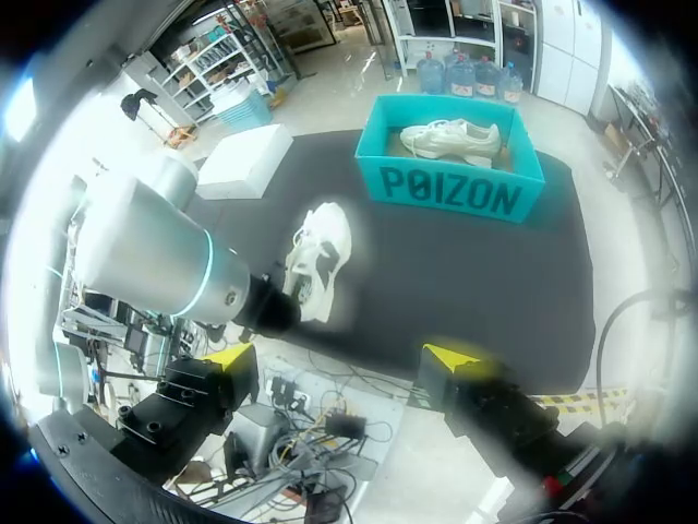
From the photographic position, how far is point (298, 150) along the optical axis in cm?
76.0

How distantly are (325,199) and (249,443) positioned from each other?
3.894ft

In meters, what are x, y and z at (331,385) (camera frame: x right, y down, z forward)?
(-0.054, 0.610, 1.052)

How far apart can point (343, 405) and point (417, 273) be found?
34.15 inches

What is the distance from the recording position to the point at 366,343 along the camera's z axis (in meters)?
0.461

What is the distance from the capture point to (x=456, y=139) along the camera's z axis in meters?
0.467

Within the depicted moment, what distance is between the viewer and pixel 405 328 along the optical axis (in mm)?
447

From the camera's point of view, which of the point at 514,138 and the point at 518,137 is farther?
the point at 514,138

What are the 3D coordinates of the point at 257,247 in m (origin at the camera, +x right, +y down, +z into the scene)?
(-0.247, -0.053, 0.650)

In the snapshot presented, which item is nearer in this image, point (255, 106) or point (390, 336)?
point (390, 336)

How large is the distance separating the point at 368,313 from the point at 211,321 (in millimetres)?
332

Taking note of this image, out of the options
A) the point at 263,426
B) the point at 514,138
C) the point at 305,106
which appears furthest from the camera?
the point at 305,106

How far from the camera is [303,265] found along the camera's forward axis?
1.528ft

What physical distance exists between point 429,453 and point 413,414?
26.6 centimetres

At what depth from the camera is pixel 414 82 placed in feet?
6.324

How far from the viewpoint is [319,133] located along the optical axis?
764mm

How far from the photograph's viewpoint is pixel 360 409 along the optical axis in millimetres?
964

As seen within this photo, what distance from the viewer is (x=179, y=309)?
0.170 m

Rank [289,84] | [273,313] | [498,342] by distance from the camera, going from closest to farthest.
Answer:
[273,313] < [498,342] < [289,84]

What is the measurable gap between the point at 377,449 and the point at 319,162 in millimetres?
1278

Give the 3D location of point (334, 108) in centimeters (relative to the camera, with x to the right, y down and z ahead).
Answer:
(-8.1, -171.0, 210.3)

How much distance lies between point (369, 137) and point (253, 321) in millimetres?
470

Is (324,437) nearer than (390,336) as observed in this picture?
No
